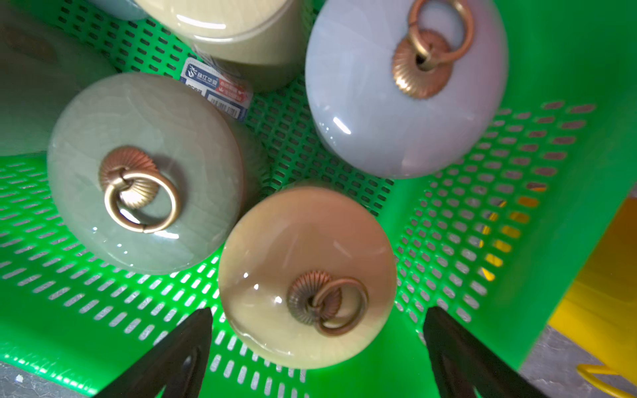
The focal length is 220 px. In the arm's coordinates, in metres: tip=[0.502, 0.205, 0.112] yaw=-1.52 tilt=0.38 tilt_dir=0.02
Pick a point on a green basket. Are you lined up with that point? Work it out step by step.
Green basket: pixel (494, 228)
Going straight down, the gripper lands at: (315, 322)
Error right in the image ~ 0.090 m
Error up in the image ~ 0.034 m
Image right, in the arm's axes = (cos(yaw), sin(yaw)) = (cos(-1.52), sin(-1.52)) = (0.051, -0.999)
Image up, in the arm's axes = (-sin(yaw), cos(yaw)) = (0.999, 0.051)
Move = error right * image right + error up * image up = 0.090 * (0.051, -0.999) + 0.034 * (0.999, 0.051) = (0.039, -0.088) m
Target = tip + move = (0.502, 0.205) + (0.039, -0.088) = (0.541, 0.117) m
Length of the move = sqrt(0.039**2 + (-0.088)**2) = 0.096 m
Lined up (within 0.02 m)? 0.096 >= 0.02, so no
